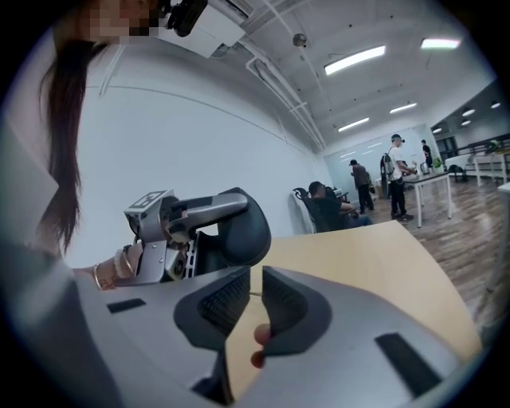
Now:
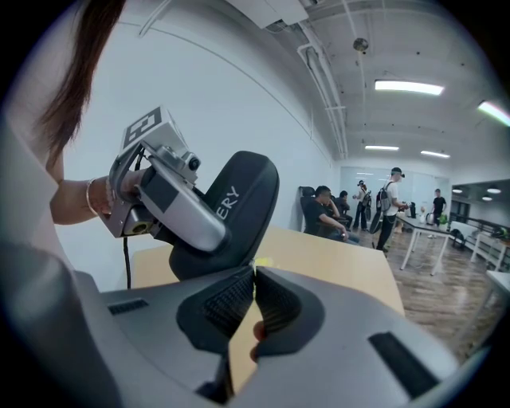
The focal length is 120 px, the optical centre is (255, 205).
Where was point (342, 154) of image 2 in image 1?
[320, 146]
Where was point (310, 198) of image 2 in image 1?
[308, 198]
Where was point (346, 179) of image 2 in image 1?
[333, 166]
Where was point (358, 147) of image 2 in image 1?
[333, 133]
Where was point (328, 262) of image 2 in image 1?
[349, 252]
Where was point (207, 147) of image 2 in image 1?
[196, 184]
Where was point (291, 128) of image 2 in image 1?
[266, 140]
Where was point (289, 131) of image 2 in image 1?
[265, 144]
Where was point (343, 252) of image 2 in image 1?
[359, 236]
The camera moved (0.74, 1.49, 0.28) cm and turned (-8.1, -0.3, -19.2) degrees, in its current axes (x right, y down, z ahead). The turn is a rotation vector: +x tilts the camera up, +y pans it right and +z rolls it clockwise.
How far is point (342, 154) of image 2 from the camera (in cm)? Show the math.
Same point in image 1: (320, 146)
Lens distortion: too large to triangulate
Depth by eye: about 362.1 cm
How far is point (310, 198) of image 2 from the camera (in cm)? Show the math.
Same point in image 1: (308, 198)
Lens distortion: small
Corrected for the turn = (308, 198) rotated by (8.1, 0.3, 19.2) degrees = (311, 199)
Parallax in x = 311 - 310 = 1 px, too small to triangulate
Depth by eye: about 155.2 cm
